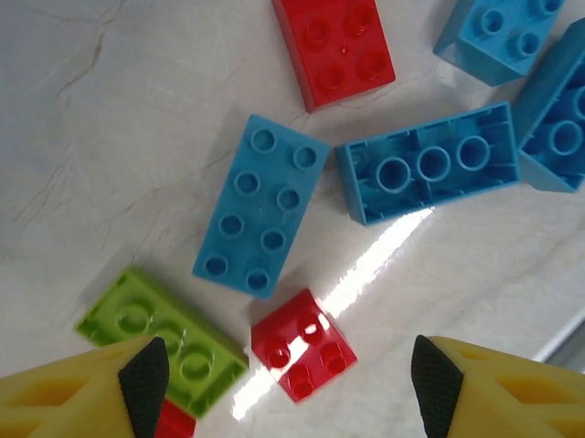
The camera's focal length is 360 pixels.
lateral gap from the gripper to the legos: 1.0 centimeters to the left
the legos vertical alignment error from the gripper axis, hand camera: 1.9 centimeters up
